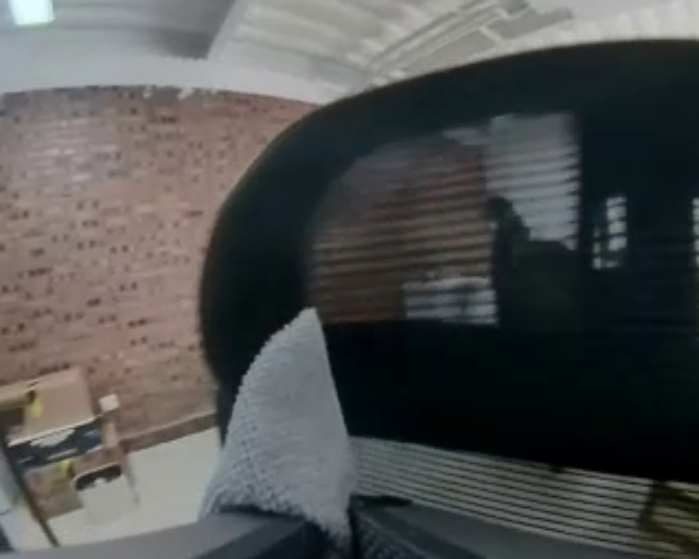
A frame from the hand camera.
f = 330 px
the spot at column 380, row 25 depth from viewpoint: 2284 mm
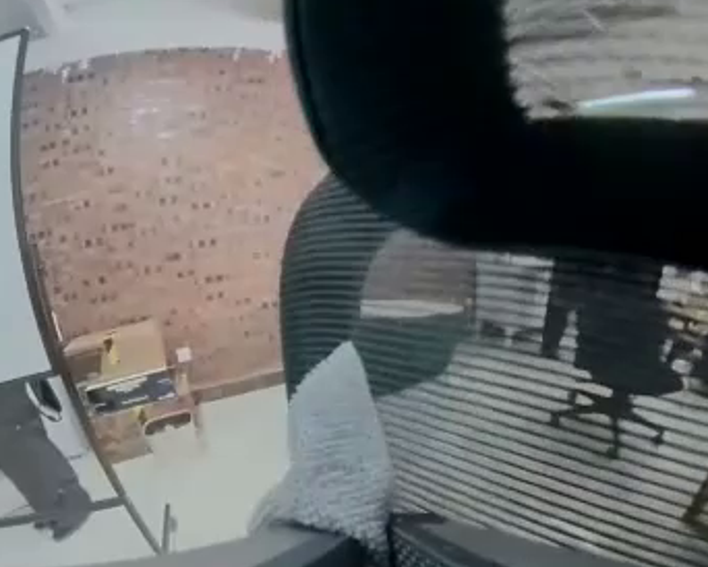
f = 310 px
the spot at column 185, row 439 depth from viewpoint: 1497 mm
